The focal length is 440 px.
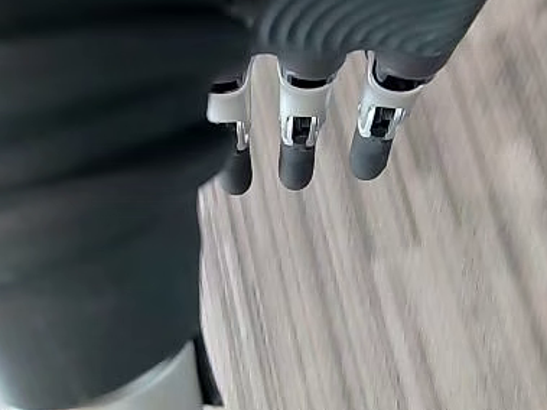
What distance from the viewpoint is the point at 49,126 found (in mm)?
47

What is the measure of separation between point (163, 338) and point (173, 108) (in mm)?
34

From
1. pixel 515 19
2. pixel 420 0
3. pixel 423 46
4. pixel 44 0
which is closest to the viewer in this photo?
pixel 44 0

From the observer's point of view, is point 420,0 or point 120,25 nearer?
point 120,25

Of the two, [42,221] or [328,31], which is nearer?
[42,221]

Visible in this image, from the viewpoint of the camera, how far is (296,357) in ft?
2.33

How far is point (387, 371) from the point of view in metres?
0.63

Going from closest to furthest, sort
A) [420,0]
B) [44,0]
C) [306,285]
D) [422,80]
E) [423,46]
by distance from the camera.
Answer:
[44,0] → [420,0] → [423,46] → [422,80] → [306,285]

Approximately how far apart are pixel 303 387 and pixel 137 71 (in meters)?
0.72

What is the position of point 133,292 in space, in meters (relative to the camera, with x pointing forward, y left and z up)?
(0.060, 0.019, -0.012)

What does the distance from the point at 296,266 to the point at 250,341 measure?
0.16m

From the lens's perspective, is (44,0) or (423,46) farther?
(423,46)

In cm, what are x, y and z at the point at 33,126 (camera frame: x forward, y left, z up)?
(4.6, 2.6, 0.8)

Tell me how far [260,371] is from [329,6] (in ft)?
2.44

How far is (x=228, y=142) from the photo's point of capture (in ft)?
0.21

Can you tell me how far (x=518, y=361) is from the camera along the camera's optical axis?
543 millimetres

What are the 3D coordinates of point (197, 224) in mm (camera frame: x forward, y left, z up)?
(68, 12, -3)

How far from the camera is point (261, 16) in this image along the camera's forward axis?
6.5 cm

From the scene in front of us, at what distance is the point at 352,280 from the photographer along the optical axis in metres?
0.67

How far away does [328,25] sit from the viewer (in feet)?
0.26

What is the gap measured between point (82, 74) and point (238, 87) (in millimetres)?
92

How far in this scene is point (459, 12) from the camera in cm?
8.9

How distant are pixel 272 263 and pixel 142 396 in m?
0.69
